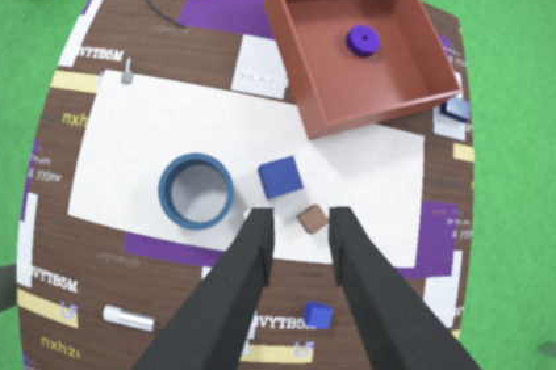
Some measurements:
closest to fingertips? the cube at (280,177) / the bin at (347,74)
Answer:
cube
Shift the hand to face the gear: how much over and up or down (m)?
Answer:
0.101 to the right; 0.141 up
the block at (317,315) less than 0.7 meters from the end effector fingertips
Answer:
yep
How far do the fingertips need to slide left or right to match up with the roll of tape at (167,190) (m)?
Answer:
0.164 to the left
How far should you strafe to line up with the point at (297,211) (m)?
Answer:
0.004 to the left
my fingertips and the key, less than 0.2 meters apart?
Answer:
nope
If the gripper were to line up with the block at (313,219), would it shift left or right?
Answer:
right
In the gripper's frame of reference, is the point at (324,257) up or down from the jaws' axis, and how much (m)?
Answer:
0.170 down
